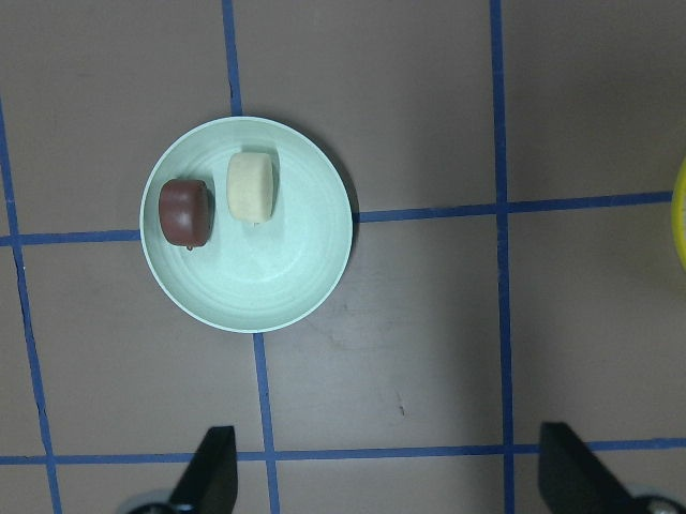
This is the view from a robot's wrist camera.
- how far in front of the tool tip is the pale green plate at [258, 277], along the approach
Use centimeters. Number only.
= 32.9
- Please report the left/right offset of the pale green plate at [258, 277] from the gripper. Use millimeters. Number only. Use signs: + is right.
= -98
